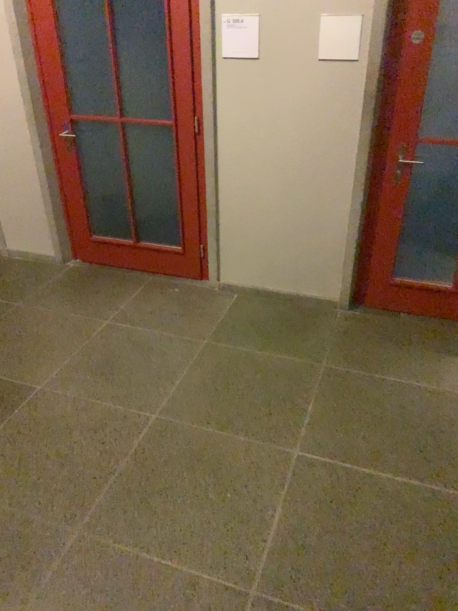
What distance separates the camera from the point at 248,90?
293 centimetres

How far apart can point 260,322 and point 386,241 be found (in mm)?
940

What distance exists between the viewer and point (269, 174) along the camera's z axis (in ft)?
10.3

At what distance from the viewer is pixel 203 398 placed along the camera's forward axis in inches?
105

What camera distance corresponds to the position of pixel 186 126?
3193 millimetres

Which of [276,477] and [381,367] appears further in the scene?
[381,367]

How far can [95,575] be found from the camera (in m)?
1.85

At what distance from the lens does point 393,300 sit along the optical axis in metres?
3.31

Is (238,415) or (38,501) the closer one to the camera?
(38,501)

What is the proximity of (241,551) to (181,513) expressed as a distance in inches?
11.6

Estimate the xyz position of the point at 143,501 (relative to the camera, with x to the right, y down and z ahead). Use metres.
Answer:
(-0.35, 0.84, 2.12)

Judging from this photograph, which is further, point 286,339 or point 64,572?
point 286,339

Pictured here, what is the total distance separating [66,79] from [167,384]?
2.45 m

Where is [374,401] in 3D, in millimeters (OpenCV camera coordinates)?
(752, 524, 2609)

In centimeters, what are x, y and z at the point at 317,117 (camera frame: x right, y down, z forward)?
(51, -103, 288)

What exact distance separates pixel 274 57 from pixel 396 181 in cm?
99

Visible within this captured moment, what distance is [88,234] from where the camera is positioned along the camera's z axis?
407cm

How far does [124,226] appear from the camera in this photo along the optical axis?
12.7 feet

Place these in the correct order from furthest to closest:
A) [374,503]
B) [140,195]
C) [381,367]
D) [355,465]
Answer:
[140,195]
[381,367]
[355,465]
[374,503]

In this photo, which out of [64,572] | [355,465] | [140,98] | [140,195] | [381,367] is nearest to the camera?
[64,572]

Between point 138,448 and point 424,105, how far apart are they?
2.31 meters

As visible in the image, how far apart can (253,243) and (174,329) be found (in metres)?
0.79

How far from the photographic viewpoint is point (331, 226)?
3.18 metres
